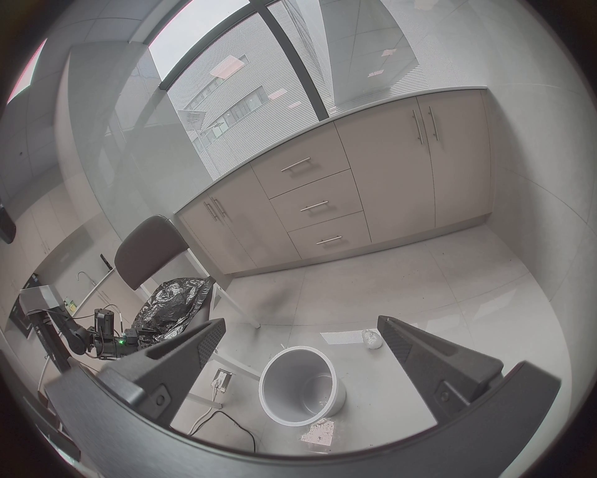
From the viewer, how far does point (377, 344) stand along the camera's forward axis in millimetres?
502

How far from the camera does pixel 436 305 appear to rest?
20.66 inches

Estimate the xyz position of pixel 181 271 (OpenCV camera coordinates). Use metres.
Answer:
(-0.865, 0.237, 1.016)

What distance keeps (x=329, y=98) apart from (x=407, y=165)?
27.97 inches

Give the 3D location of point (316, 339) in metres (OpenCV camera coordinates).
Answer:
(0.082, 0.468, 0.675)

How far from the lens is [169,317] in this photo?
0.398 meters

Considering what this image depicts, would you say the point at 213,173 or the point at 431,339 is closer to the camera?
the point at 431,339

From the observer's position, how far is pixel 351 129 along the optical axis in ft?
1.879

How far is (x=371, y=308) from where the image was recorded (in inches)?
26.80

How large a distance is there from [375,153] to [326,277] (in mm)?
734

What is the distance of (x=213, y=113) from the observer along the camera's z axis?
1.053m

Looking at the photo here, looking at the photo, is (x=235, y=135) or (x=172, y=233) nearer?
(x=172, y=233)

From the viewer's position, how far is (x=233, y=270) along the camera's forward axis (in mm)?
1303

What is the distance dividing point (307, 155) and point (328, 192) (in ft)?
0.662

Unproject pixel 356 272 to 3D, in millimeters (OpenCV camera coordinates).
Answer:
(342, 193, 912)

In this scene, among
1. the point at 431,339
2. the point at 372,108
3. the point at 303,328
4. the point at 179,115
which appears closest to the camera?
the point at 431,339

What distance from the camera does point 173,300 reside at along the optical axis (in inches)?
17.36

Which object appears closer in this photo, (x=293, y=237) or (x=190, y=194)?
(x=293, y=237)

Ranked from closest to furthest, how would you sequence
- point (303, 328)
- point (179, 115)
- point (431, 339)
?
point (431, 339), point (303, 328), point (179, 115)

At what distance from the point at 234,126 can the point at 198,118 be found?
1.352ft

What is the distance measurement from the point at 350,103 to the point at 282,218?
0.897 meters

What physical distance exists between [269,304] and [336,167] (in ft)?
2.921

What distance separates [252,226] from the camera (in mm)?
982
